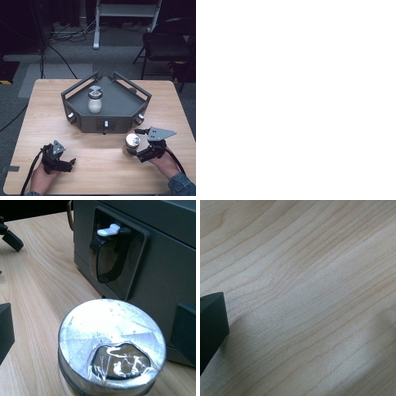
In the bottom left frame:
Quick one: the dark grey angular box at column 187, row 261 nearer the lens than the spot at column 90, row 232? yep
what depth is the spot at column 81, row 233 at
Answer in mm. Answer in a sentence. From the lens, the spot at column 81, row 233 is about 260 millimeters away.
how far apart the dark grey angular box at column 187, row 261 and the spot at column 33, row 281
Answer in mm. Answer in a sentence. The segment joining the dark grey angular box at column 187, row 261 and the spot at column 33, row 281 has a length of 217 millimeters.
